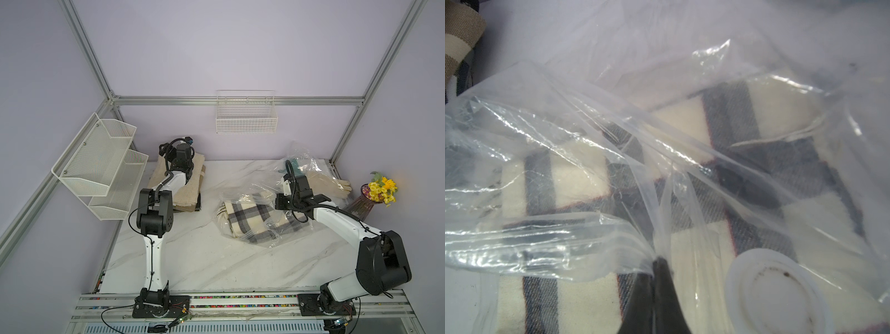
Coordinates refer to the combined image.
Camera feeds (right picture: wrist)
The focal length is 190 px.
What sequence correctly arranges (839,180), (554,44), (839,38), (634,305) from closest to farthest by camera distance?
(634,305) → (839,180) → (839,38) → (554,44)

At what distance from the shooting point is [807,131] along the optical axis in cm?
19.5

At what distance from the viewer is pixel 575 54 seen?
0.281 meters

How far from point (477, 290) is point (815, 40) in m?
0.518

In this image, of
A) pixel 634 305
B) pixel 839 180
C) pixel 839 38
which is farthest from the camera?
pixel 839 38

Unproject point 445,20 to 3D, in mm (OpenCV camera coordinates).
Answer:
(-353, -217, 266)

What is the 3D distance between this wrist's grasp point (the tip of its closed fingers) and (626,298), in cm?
13.1

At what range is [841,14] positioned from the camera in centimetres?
21.7

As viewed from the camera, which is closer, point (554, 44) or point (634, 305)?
point (634, 305)

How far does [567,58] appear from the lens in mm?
283

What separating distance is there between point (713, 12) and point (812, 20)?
0.362 feet

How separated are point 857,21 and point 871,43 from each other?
0.028 meters

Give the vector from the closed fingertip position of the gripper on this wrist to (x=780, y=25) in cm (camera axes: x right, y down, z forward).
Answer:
(13.7, -20.2, 13.1)

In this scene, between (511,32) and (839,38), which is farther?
(511,32)

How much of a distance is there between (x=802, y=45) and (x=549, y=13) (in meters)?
0.391

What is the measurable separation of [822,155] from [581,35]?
0.351 m

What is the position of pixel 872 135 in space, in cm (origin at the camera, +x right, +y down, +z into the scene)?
(18.3, -2.6, 18.4)

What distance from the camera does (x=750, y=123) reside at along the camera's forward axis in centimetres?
20.8

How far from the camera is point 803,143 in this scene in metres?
0.192

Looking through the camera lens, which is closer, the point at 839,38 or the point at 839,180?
the point at 839,180

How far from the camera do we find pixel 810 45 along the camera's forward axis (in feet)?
0.709

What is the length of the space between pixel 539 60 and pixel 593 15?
0.112 m

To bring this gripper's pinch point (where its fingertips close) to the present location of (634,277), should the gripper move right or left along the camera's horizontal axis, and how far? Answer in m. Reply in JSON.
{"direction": "left", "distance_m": 0.028}

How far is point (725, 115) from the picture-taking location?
214 mm

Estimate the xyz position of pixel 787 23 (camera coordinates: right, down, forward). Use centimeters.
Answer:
(13.6, -15.3, 22.5)

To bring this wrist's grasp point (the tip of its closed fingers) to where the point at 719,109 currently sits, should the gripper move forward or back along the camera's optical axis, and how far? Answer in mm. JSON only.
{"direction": "forward", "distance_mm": 122}

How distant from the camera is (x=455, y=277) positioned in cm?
25.6
